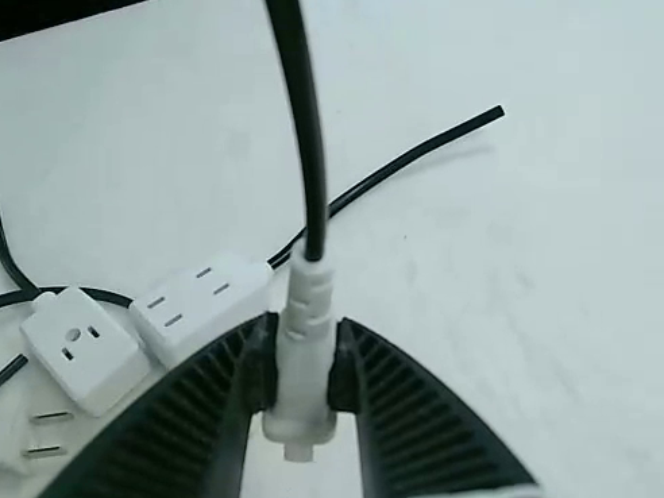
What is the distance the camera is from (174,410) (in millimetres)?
102

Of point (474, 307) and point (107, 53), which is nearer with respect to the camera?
point (474, 307)

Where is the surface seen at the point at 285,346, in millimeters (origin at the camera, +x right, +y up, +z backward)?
(-10, -20, -127)

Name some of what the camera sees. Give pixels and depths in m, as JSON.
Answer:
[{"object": "corded plug", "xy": [305, 293], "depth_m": 0.118}]

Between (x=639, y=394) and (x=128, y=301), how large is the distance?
0.21 metres

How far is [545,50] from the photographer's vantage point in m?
0.33

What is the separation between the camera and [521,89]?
12.51 inches

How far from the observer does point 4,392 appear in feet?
0.83

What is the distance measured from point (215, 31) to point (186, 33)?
0.02 meters

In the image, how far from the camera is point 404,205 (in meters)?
0.28

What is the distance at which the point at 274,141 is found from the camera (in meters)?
0.32

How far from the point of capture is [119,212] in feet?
1.01

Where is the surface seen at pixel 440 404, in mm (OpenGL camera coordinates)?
(18, -26, -104)

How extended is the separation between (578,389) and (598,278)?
5.0 cm

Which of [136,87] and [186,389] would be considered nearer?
[186,389]

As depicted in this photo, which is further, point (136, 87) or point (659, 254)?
point (136, 87)

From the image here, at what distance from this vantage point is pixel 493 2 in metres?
0.36
